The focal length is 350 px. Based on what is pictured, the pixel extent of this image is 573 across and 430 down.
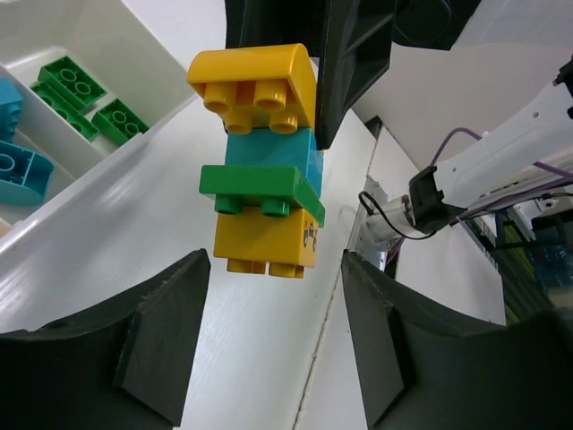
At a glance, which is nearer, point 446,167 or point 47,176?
point 47,176

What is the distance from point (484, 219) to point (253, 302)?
0.997 meters

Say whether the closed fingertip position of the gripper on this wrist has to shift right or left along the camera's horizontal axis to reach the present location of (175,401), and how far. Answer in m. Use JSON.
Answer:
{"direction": "left", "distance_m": 0.028}

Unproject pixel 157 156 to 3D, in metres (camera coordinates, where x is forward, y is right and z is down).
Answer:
(0.393, -0.149, -0.066)

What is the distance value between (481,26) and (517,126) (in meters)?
0.207

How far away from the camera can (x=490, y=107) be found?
725 mm

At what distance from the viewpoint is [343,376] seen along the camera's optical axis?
1.518 feet

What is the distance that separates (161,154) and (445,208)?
397mm

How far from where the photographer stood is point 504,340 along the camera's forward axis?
0.139 feet

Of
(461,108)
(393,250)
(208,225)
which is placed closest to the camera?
(208,225)

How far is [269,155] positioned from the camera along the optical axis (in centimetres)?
12.2

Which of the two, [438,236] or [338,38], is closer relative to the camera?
[338,38]

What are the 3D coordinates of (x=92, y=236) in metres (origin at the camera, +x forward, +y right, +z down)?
(0.317, -0.180, 0.019)

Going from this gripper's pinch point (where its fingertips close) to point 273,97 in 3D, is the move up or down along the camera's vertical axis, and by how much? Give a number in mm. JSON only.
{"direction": "up", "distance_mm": 52}

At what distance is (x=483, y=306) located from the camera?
34.50 inches

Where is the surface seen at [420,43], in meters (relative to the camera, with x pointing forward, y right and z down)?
(0.254, 0.095, -0.126)

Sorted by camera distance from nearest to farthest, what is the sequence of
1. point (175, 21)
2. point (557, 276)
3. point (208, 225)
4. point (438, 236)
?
1. point (208, 225)
2. point (175, 21)
3. point (438, 236)
4. point (557, 276)

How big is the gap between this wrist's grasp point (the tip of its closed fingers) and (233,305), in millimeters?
263

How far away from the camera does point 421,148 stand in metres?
0.835

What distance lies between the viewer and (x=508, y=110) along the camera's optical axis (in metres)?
0.718

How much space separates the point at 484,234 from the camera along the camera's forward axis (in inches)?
42.99

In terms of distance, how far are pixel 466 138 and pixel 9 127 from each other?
80.4 cm

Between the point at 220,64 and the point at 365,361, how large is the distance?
9.8cm

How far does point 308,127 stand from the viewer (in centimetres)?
12.2

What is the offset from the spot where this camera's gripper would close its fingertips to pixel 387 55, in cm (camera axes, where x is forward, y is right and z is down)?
(2.7, 5.6, -9.9)

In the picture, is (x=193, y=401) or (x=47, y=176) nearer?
(x=47, y=176)

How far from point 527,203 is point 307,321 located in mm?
1297
